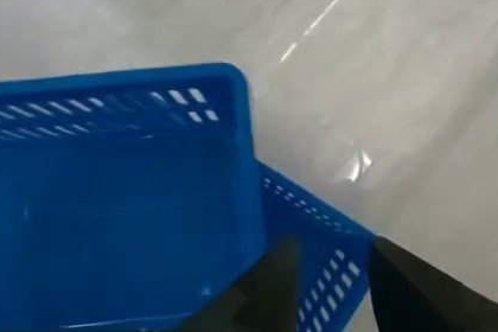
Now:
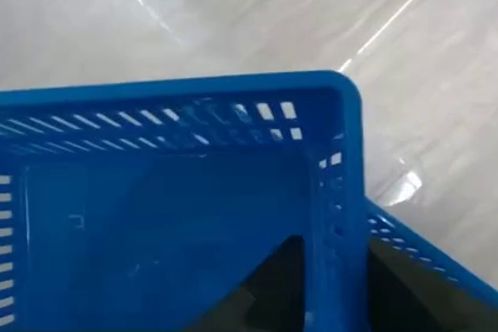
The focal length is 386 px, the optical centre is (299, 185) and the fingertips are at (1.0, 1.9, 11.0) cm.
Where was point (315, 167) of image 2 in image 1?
[233, 145]
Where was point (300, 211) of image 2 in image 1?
[222, 186]
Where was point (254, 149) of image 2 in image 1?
[179, 130]
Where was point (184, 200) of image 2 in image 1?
[115, 182]
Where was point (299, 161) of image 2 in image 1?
[221, 140]
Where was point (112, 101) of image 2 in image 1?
[41, 92]
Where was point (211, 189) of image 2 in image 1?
[139, 170]
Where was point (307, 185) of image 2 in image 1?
[229, 163]
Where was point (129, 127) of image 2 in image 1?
[60, 115]
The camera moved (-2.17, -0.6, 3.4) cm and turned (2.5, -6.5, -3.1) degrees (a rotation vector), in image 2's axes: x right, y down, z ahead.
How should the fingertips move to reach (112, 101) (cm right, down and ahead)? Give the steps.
Match in image 1: (41, 92)
Lens distortion: too large to triangulate
Depth: about 10.7 cm
Right of the camera = (x - centre x) * depth / focal length = (112 - 299) * 10.7 / 386 = -5.2 cm
Down from the camera = (y - centre y) * depth / focal length = (101 - 185) * 10.7 / 386 = -2.3 cm
Offset = (right, down, depth) - fingertips = (-5.2, -2.3, 10.7) - (1.0, 1.9, 11.0) = (-6.2, -4.2, -0.3) cm
Would the fingertips close on that exact spot? no
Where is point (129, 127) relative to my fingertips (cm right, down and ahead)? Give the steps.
Match in image 1: (60, 115)
Lens distortion: small, but the parallax is too slight for a reliable depth
Depth: about 13.8 cm
Right of the camera = (x - centre x) * depth / focal length = (129 - 299) * 13.8 / 386 = -6.1 cm
Down from the camera = (y - centre y) * depth / focal length = (127 - 185) * 13.8 / 386 = -2.1 cm
Offset = (right, down, depth) - fingertips = (-6.1, -2.1, 13.8) - (1.0, 1.9, 11.0) = (-7.1, -4.0, 2.8) cm
Would the fingertips close on that exact spot? no
